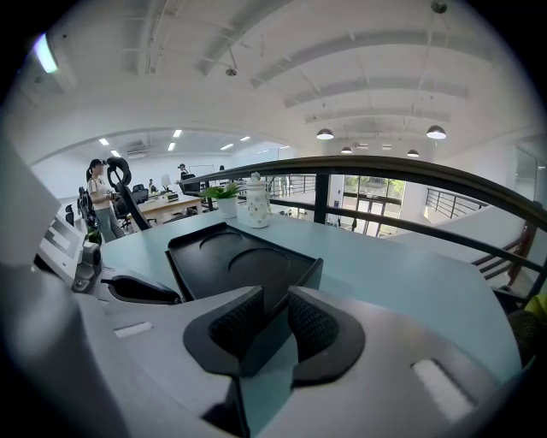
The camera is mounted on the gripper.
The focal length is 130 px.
> between point <205, 181> and point <170, 205> which is further from camera
Point <205, 181>
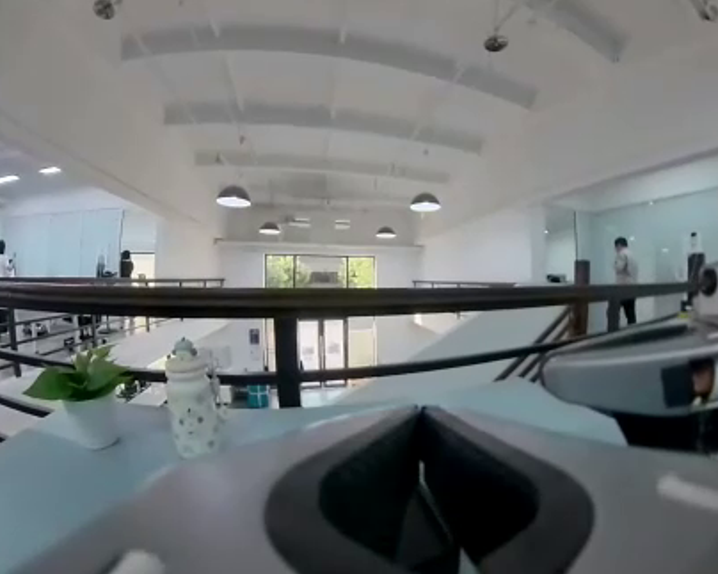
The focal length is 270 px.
> between point <414, 128> and point <329, 36> which is further from camera
Point <414, 128>
